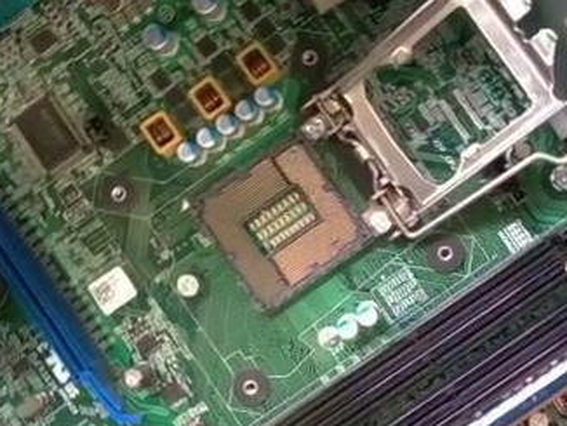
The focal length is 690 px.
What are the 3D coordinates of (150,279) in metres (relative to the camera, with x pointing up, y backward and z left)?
(-0.022, -0.228, 0.042)

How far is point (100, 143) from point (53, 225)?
0.102ft

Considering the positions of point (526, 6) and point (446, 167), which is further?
point (446, 167)

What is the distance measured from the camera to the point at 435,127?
0.215m

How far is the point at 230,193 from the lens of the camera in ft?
0.731

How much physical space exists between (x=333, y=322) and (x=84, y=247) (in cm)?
8.5

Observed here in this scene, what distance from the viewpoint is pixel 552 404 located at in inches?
7.73

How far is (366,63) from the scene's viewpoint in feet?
0.681

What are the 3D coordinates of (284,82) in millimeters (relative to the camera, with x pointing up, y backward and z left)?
(41, -224, -1)

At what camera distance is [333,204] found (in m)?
0.216

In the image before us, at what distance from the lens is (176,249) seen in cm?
22.7

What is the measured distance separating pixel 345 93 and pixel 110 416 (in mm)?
129

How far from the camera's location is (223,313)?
22.3 centimetres

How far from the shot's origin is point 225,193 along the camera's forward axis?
223mm

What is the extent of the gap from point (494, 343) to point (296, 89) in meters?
0.101

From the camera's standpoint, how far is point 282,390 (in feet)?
0.717

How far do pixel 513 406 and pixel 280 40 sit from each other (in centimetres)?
13.3

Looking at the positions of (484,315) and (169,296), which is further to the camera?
(169,296)

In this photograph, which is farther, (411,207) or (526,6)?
(411,207)

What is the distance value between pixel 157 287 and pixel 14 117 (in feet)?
0.237

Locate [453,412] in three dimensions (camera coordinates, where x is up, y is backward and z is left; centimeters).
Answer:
(-6.1, -20.3, -5.2)
